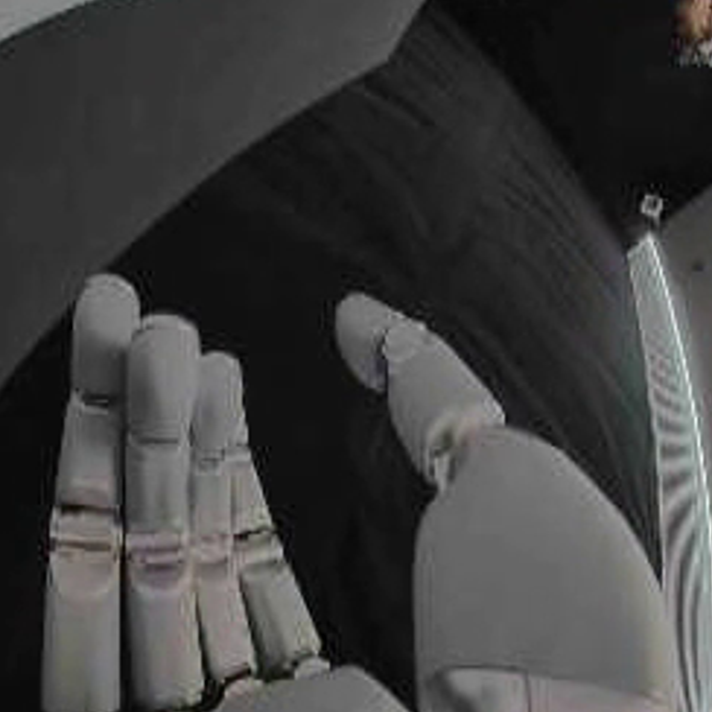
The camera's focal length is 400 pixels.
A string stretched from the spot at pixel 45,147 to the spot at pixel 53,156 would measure 0.010 metres.
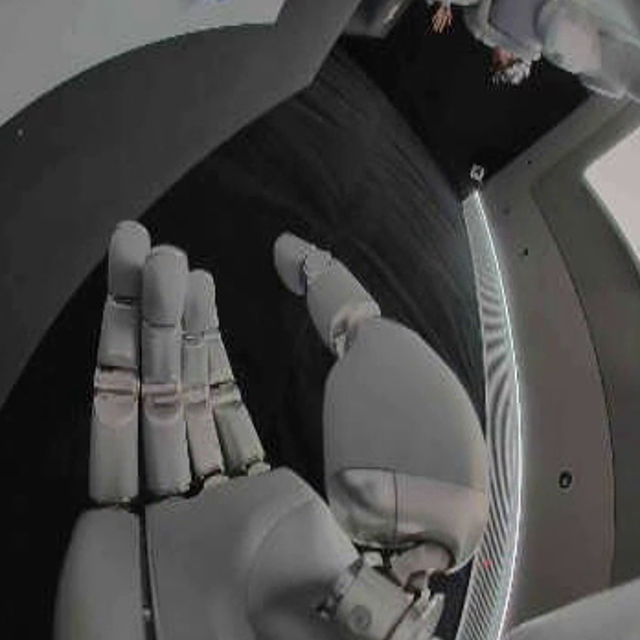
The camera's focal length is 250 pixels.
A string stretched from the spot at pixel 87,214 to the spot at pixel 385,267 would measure 1.154 metres.
